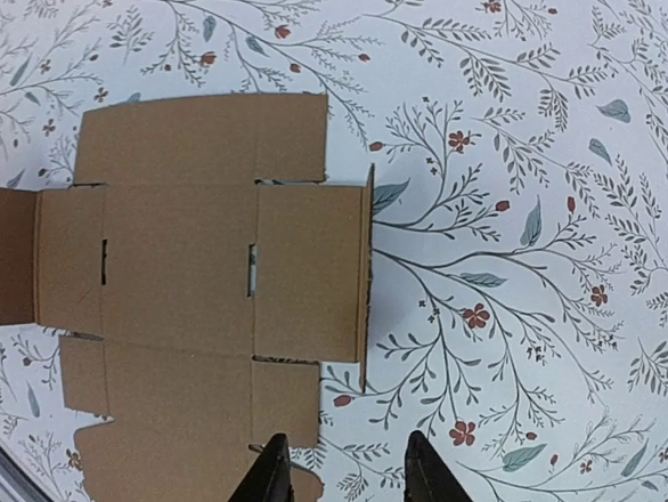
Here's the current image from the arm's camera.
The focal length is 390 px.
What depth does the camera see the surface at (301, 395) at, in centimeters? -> ~22 cm.
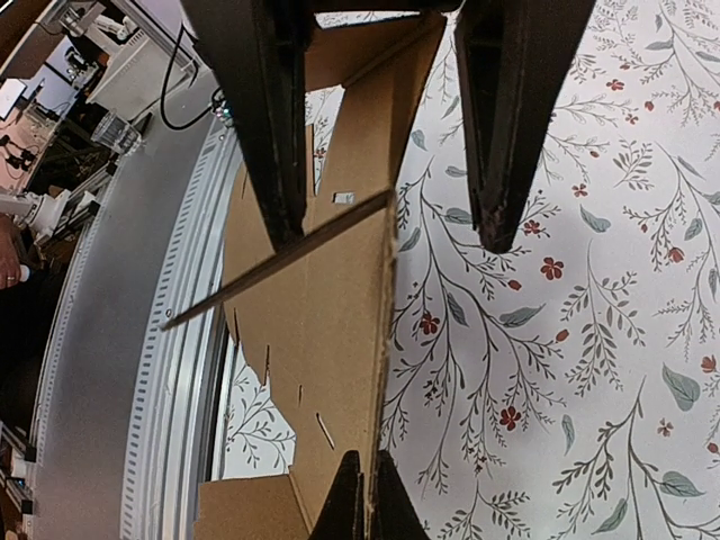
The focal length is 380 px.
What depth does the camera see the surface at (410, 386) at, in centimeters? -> ~26 cm.
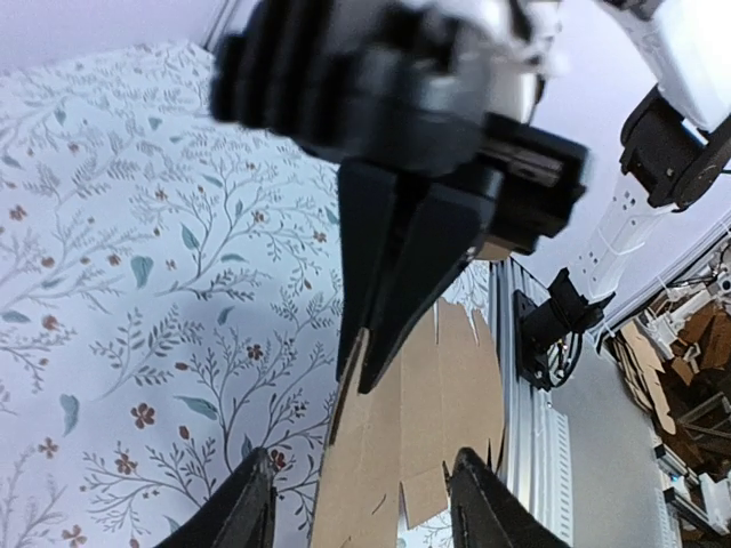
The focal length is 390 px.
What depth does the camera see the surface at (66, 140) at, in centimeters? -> ~31 cm.
